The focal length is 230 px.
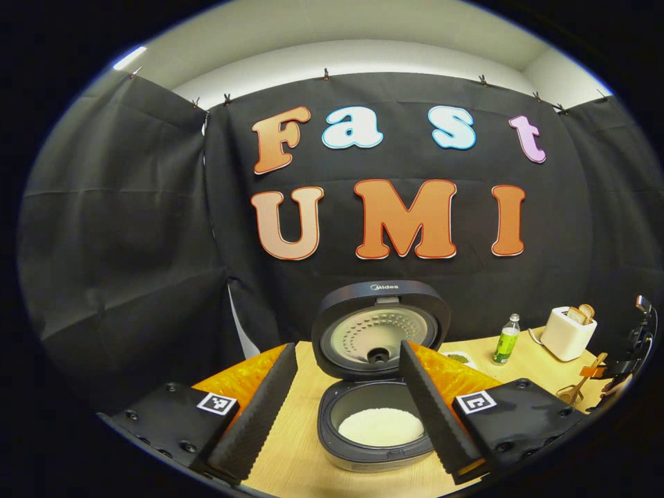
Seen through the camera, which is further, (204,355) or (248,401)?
(204,355)

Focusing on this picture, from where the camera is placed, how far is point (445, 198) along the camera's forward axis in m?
0.70

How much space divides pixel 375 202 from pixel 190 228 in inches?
30.21

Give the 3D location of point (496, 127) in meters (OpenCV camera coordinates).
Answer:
(0.682, -0.592, 0.598)

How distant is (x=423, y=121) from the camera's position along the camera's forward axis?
689 millimetres

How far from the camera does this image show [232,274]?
963 mm

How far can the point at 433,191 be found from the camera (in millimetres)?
709

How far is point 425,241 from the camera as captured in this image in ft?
2.41

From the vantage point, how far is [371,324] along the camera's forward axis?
0.33 metres

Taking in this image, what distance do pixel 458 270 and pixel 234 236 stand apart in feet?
3.10

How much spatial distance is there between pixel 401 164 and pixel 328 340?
2.335 ft

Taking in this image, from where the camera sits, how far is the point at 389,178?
74.9 cm

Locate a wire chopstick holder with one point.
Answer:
(567,395)

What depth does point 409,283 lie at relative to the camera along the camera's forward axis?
29.3 centimetres

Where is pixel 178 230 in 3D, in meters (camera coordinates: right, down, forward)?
(-0.622, -0.085, 0.731)

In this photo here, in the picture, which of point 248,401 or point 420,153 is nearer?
point 248,401

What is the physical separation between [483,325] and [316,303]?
70.1cm

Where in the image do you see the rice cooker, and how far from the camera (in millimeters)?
(378, 387), 340 millimeters

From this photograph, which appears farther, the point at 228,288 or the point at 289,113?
the point at 228,288
